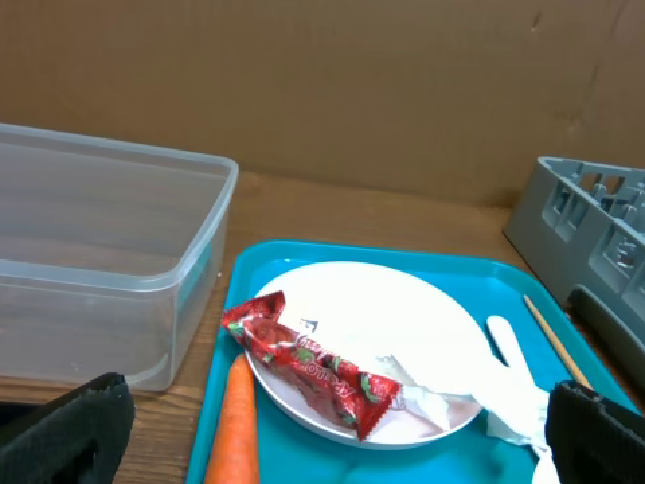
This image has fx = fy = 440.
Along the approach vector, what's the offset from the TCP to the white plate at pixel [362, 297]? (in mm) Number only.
247
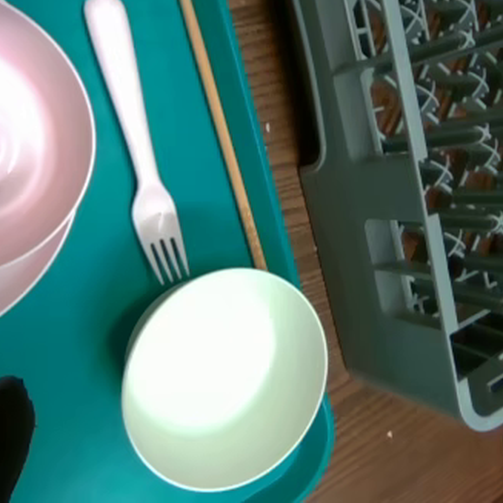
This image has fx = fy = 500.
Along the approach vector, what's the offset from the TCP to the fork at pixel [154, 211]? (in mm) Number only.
184
